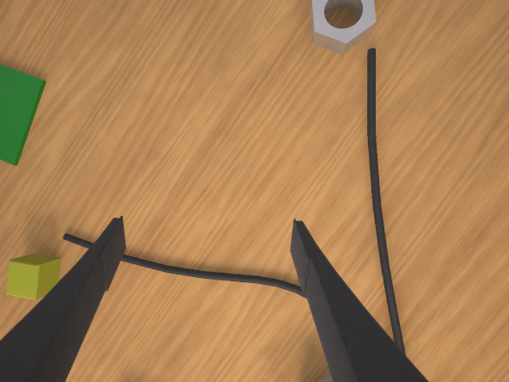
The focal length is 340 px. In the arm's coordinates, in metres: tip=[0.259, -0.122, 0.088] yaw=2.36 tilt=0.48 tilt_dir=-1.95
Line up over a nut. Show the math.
Nut: pixel (349, 1)
Where the gripper would land: (241, 214)
Gap right in the image ≈ 0.073 m
Gap up in the image ≈ 0.148 m
Image right, in the arm's axes = (cos(yaw), sin(yaw)) = (cos(2.36), sin(2.36)) = (-0.710, 0.704)
Image up, in the arm's axes = (-sin(yaw), cos(yaw)) = (-0.704, -0.710)
Move = gap right × image right + gap up × image up = 0.073 × (-0.710, 0.704) + 0.148 × (-0.704, -0.710) = (-0.156, -0.054) m
New position = tip + move = (0.259, -0.122) + (-0.156, -0.054) = (0.103, -0.176) m
Distance to move = √((-0.156)² + (-0.054)²) = 0.165 m
Lined up already (within 0.02 m)? 0.165 ≥ 0.02, so no
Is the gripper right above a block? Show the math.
Block: pixel (32, 275)
Where the gripper would land: (241, 214)
Gap right in the image ≈ -0.153 m
Gap up in the image ≈ -0.048 m
Image right, in the arm's axes = (cos(yaw), sin(yaw)) = (cos(2.36), sin(2.36)) = (-0.710, 0.704)
Image up, in the arm's axes = (-sin(yaw), cos(yaw)) = (-0.704, -0.710)
Move = gap right × image right + gap up × image up = -0.153 × (-0.710, 0.704) + (-0.048) × (-0.704, -0.710) = (0.142, -0.074) m
New position = tip + move = (0.259, -0.122) + (0.142, -0.074) = (0.401, -0.196) m
Distance to move = √(0.142² + (-0.074)²) = 0.160 m
Lined up (within 0.02 m)? 0.160 ≥ 0.02, so no
